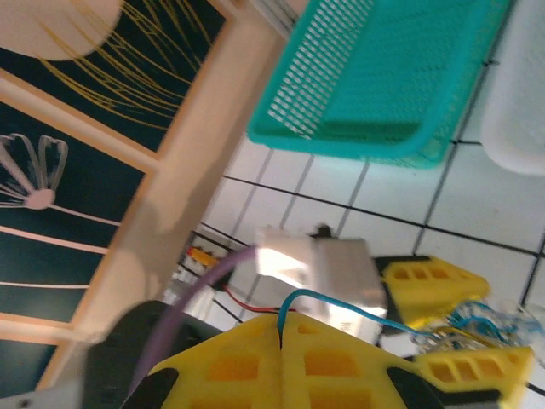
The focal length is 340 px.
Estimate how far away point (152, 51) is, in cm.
60.3
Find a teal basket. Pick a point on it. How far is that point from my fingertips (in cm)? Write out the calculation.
Where the fingertips would meet: pixel (279, 332), depth ≈ 9.3 cm
Teal basket: pixel (375, 77), depth ≈ 47.1 cm
Ahead = object depth − fingertip depth = 47.1 − 9.3 = 37.8 cm
Right of the fingertips ≈ 14.4 cm
Down from the fingertips ≈ -21.9 cm
Straight-line distance = √(ahead² + right² + down²) = √(37.8² + 14.4² + (-21.9)²) = 46.0 cm
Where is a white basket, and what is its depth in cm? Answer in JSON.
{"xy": [513, 118], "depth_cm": 24.1}
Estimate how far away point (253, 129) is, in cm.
45.1
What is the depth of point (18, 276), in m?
0.545
